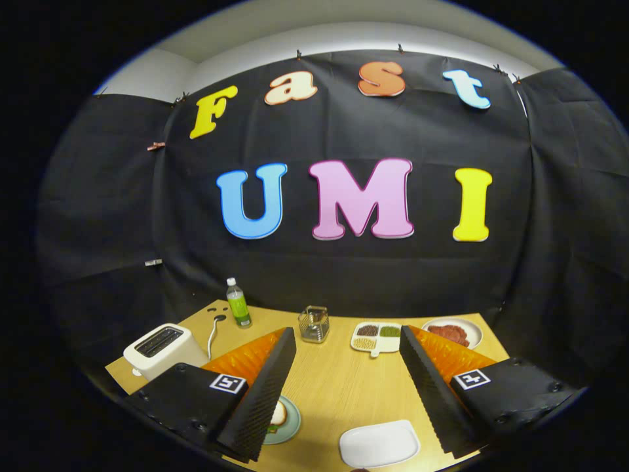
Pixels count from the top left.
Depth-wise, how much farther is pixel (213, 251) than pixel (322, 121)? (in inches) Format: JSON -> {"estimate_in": 8.2}
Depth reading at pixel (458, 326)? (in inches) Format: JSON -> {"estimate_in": 19.4}
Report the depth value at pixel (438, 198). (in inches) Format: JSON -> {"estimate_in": 25.3}
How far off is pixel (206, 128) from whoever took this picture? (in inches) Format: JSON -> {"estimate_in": 34.5}
